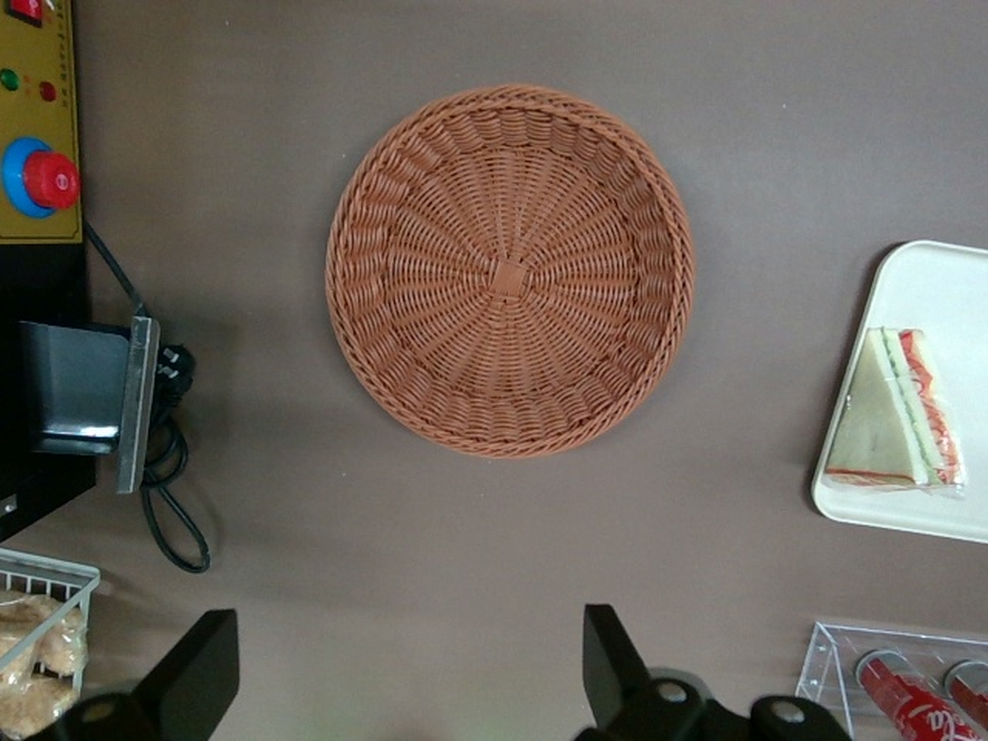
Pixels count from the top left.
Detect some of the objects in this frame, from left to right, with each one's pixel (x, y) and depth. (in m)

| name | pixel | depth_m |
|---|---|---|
| packaged bread | [62, 650] | 0.575 |
| white plastic basket | [71, 584] | 0.588 |
| brown wicker basket | [510, 269] | 0.513 |
| clear plastic bin | [828, 678] | 0.622 |
| red soda can | [894, 684] | 0.578 |
| wrapped sandwich | [894, 433] | 0.484 |
| white tray | [939, 289] | 0.525 |

